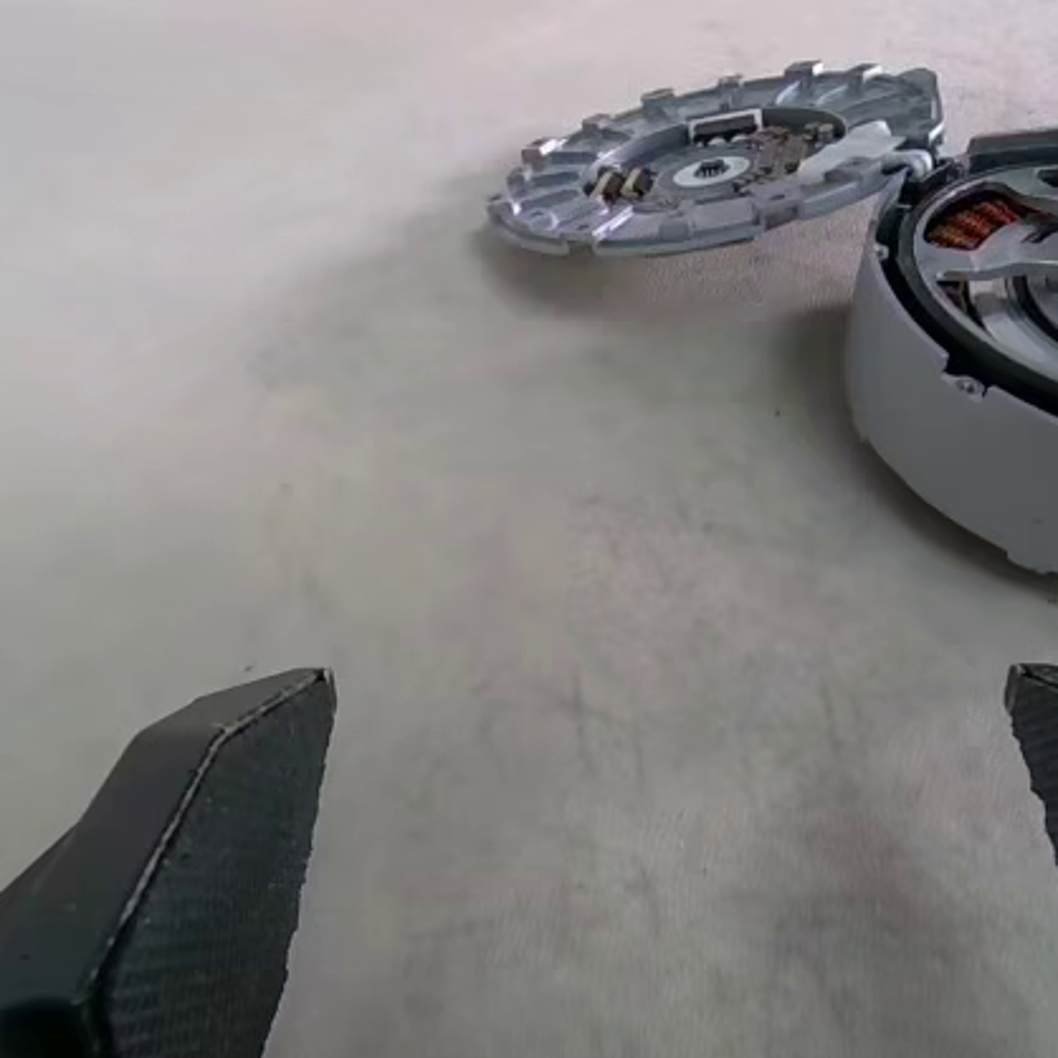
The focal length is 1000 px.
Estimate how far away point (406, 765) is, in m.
0.113
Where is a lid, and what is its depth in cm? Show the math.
Pixel: (722, 163)
Opposite edges: (490, 206), (940, 119)
Size in the image = √((940 - 490)² + (206 - 119)²) = 458 px
Actual size ≈ 7.6 cm
Depth = focal length · actual size / size in the image = 1000 · 7.6 / 458 = 16.6 cm
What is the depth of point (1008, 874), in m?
0.101
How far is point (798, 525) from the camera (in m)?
0.136
